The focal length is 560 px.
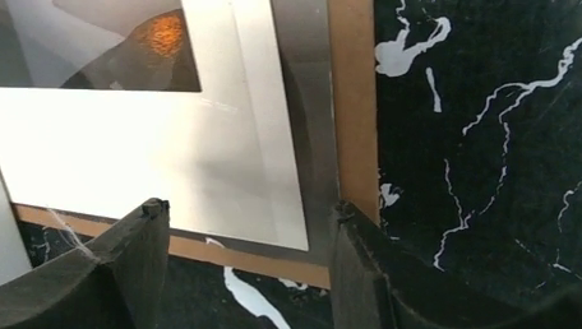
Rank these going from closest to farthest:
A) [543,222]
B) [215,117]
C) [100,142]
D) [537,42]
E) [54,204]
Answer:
[537,42] < [543,222] < [215,117] < [100,142] < [54,204]

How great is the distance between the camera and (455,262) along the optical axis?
15.4 centimetres

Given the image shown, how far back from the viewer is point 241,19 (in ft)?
0.454

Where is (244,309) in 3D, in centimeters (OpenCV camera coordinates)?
(-1.7, 5.2, 20.0)

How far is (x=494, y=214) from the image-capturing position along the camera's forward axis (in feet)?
0.463

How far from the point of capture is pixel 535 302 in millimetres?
150

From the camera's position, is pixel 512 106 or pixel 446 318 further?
pixel 512 106

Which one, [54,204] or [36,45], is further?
[54,204]

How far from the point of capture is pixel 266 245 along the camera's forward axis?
0.176 m

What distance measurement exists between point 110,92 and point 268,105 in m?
0.054

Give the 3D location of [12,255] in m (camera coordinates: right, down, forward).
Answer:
(-0.116, 0.038, 0.226)

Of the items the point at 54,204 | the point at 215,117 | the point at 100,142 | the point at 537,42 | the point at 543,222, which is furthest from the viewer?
the point at 54,204

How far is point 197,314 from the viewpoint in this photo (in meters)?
0.213

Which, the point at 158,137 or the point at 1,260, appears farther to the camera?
the point at 1,260

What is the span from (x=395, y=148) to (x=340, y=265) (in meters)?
0.038

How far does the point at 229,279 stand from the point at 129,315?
9.2cm

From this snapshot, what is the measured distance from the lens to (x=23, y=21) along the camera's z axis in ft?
0.548

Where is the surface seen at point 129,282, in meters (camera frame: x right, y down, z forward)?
(-0.031, 0.022, 0.104)

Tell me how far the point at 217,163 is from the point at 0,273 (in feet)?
0.397

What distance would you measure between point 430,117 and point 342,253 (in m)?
0.043

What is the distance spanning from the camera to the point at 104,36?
158mm

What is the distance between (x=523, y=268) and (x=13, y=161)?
17.8 centimetres

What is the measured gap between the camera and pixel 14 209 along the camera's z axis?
8.77 inches
